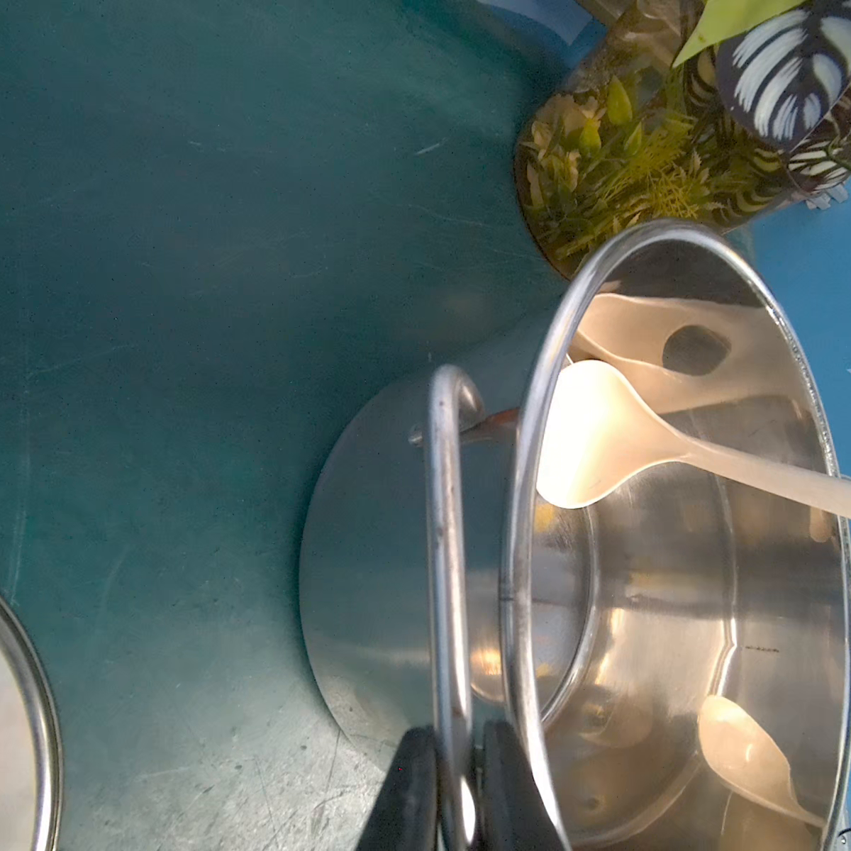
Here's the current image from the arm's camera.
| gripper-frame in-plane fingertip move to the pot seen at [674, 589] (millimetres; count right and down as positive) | (144, 140) |
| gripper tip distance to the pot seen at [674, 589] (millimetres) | 273 |
